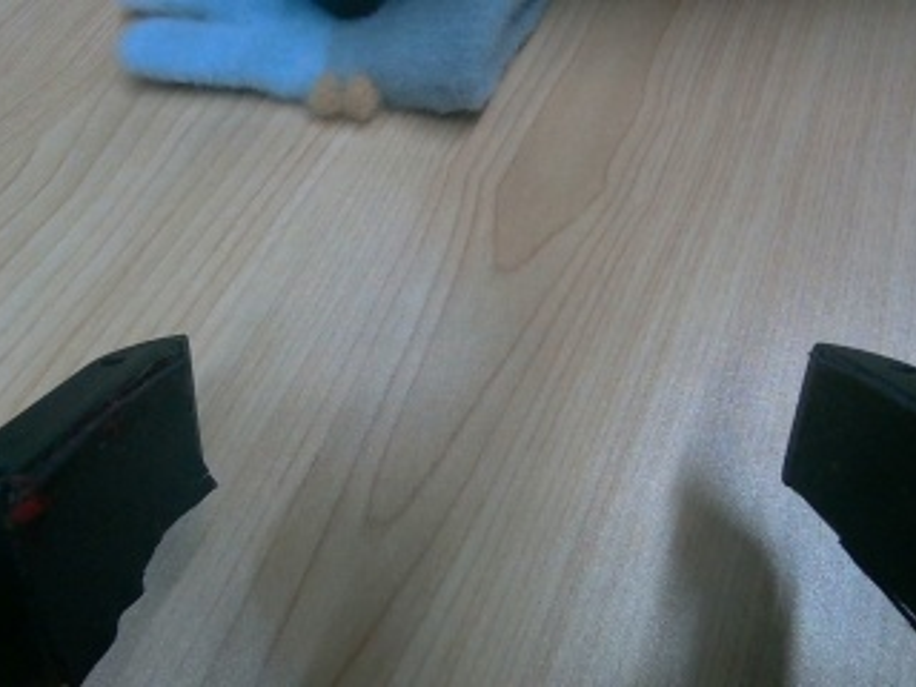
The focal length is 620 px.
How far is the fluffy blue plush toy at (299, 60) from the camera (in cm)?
17.1
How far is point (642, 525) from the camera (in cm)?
10.5
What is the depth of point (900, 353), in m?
0.117
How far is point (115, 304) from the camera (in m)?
0.137
